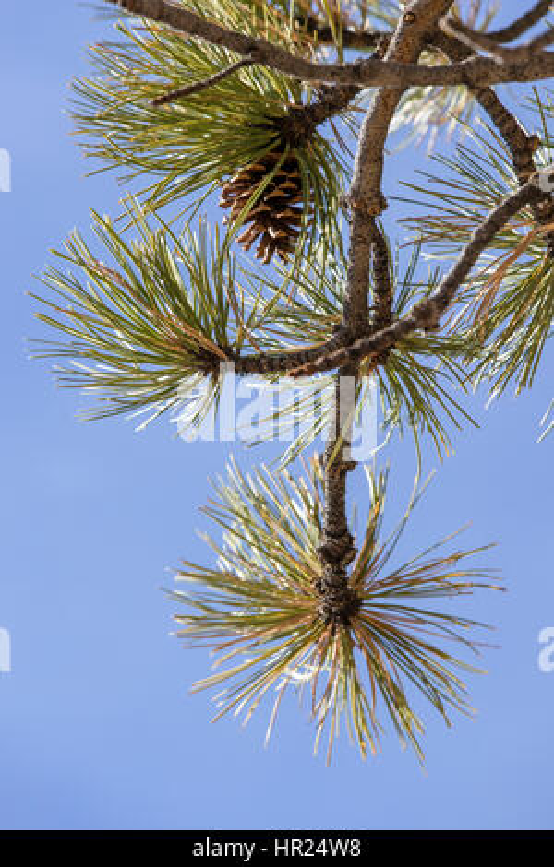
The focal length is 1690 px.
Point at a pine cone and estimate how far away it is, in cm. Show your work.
Location: (268, 205)
Edges: (266, 154), (270, 261)
Span in the image = √((270 - 266)² + (261 - 154)²) = 107 px
Real span ≈ 9.4 cm
Distance = focal length × real span / span in the image = 1690 × 9.4 / 107 = 148.5 cm
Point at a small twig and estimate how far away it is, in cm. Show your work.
Location: (202, 83)
Edges: (152, 104), (253, 61)
Span in the image = √((253 - 152)² + (104 - 61)²) = 110 px
Real span ≈ 7.1 cm
Distance = focal length × real span / span in the image = 1690 × 7.1 / 110 = 109.1 cm
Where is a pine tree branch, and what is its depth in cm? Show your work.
Location: (407, 321)
Edges: (237, 373), (551, 196)
Span in the image = √((551 - 237)² + (373 - 196)²) = 360 px
Real span ≈ 25.1 cm
Distance = focal length × real span / span in the image = 1690 × 25.1 / 360 = 117.8 cm
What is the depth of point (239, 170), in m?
1.46
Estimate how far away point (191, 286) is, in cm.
141.6
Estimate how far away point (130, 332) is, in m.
1.39
